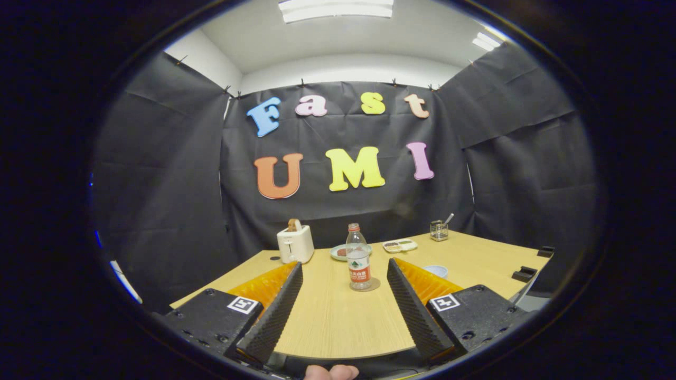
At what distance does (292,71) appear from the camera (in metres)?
1.21

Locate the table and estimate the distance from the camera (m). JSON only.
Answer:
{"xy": [332, 322], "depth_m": 0.287}

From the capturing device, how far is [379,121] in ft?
3.72

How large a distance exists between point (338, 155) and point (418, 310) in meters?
1.06

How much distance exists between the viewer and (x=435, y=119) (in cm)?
113.6

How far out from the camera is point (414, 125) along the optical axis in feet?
3.72

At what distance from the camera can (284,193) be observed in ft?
3.25

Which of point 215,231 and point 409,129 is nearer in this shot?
point 215,231

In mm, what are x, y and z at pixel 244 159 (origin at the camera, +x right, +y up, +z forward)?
(-647, 285, 988)

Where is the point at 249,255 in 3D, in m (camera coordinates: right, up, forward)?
(-0.591, -0.423, 0.919)

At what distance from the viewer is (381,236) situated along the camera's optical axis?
1005mm

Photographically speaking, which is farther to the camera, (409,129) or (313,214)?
(409,129)

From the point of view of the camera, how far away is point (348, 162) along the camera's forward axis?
1058mm

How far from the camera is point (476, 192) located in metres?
1.02

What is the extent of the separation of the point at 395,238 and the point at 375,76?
5.325 ft

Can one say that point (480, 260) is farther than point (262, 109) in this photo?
No

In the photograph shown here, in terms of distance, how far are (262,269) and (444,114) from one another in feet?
5.78

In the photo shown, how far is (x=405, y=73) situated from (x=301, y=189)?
1.72 metres

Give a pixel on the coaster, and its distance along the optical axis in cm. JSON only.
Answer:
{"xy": [374, 286], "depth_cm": 44.3}
